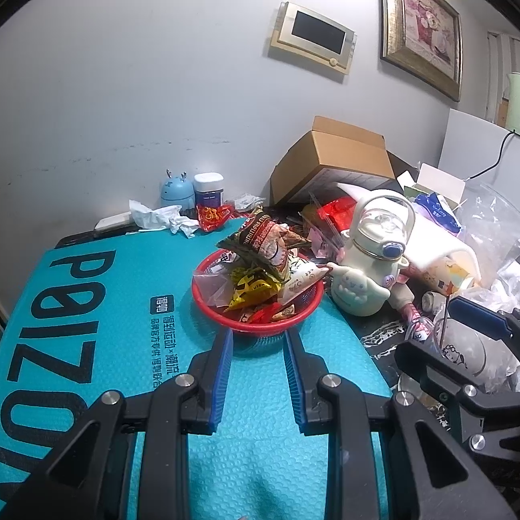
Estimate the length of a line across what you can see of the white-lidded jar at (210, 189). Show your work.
Real size ≈ 6.8 cm
Endpoints: (194, 189), (223, 190)
Size in pixels = √((223 − 194)² + (190 − 189)²) = 29 px
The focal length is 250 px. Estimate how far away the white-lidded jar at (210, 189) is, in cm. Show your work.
Depth = focal length × real size / size in pixels = 250 × 6.8 / 29 = 58.6 cm
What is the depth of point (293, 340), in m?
0.107
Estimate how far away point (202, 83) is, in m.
0.439
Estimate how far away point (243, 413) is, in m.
0.241
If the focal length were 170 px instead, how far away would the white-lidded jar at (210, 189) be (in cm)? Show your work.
Depth = focal length × real size / size in pixels = 170 × 6.8 / 29 = 39.9 cm
